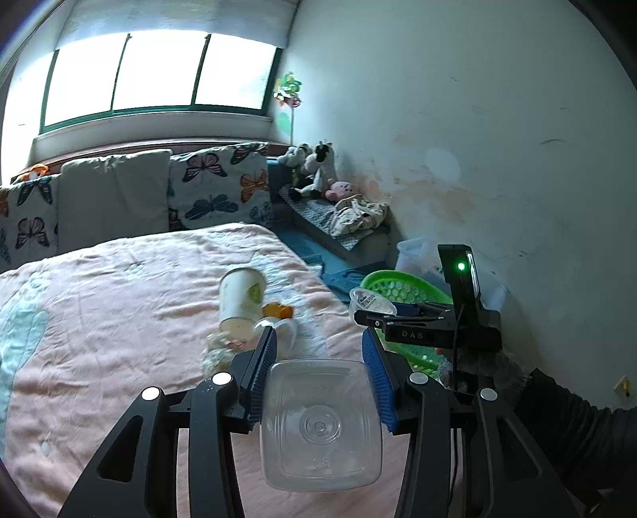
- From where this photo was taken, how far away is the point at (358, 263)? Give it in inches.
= 45.2
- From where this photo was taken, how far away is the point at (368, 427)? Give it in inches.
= 3.2
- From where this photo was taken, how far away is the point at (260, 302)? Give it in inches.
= 12.4
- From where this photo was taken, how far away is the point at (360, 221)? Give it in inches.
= 42.6
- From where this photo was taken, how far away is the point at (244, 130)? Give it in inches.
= 67.9
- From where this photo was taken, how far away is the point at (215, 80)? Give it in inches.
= 56.0
